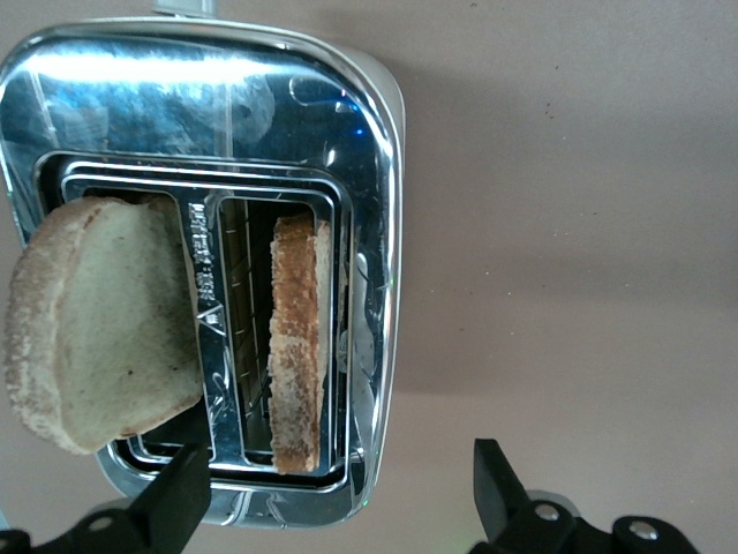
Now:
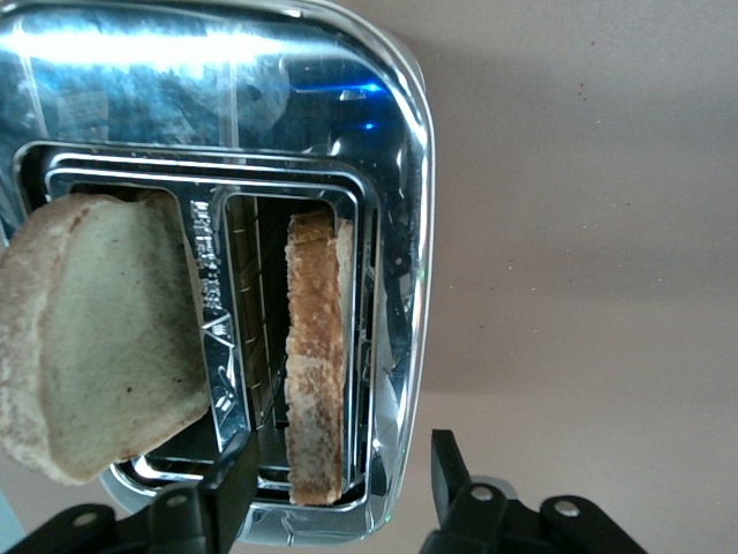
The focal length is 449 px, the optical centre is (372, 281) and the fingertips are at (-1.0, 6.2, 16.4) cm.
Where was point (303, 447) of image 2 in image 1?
[284, 416]
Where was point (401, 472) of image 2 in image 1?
[378, 458]
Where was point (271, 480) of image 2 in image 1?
[258, 463]
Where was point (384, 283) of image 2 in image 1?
[358, 276]
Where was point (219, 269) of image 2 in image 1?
[213, 264]
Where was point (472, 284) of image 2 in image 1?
[451, 289]
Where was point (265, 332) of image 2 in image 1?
[254, 326]
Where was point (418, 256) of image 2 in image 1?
[387, 252]
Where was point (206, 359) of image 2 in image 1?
[200, 348]
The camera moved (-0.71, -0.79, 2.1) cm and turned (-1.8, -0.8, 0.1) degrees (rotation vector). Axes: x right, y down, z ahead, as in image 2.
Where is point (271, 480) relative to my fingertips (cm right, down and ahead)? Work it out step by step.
Same point in image 1: (258, 463)
Lens distortion: small
Corrected for the turn = (258, 463) rotated by (1.8, 0.8, -0.1) degrees = (266, 446)
Parallax in y = 446 - 480 = -34 px
Pixels from centre = 446 - 281 = 165 px
Depth = (focal length * move down - pixels from centre * move ahead) / parallax = (449 * (-0.79) - 165 * 2.1) / (-34) = (-354.71 - 346.5) / (-34) = -701.21 / (-34) = 20.6 cm
Right of the camera = (x - centre x) * depth / focal length = (271 - 372) * 20.6 / 449 = -4.6 cm
Down from the camera = (y - centre y) * depth / focal length = (480 - 281) * 20.6 / 449 = 9.1 cm
Offset = (right, down, depth) - fingertips = (-4.6, 9.1, 20.6) - (-1.0, 6.2, 16.4) = (-3.6, 2.9, 4.2) cm
If I closed now, would that point be between the fingertips? no
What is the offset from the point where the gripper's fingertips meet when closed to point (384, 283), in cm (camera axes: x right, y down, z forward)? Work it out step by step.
Same point in image 1: (358, 276)
Lens distortion: small
Corrected for the turn = (358, 276) rotated by (1.8, 0.8, -0.1) degrees = (364, 262)
Parallax in y = 262 - 283 = -21 px
Pixels from centre = 262 - 281 = -19 px
Depth = (focal length * move down - pixels from centre * move ahead) / parallax = (449 * (-0.79) - (-19) * 2.1) / (-21) = (-354.71 - (-39.9)) / (-21) = -314.81 / (-21) = 15.0 cm
Right of the camera = (x - centre x) * depth / focal length = (384 - 372) * 15.0 / 449 = 0.4 cm
Down from the camera = (y - centre y) * depth / focal length = (283 - 281) * 15.0 / 449 = 0.1 cm
Offset = (right, down, depth) - fingertips = (0.4, 0.1, 15.0) - (-1.0, 6.2, 16.4) = (1.4, -6.1, -1.4) cm
If I closed now, would that point be between the fingertips? no
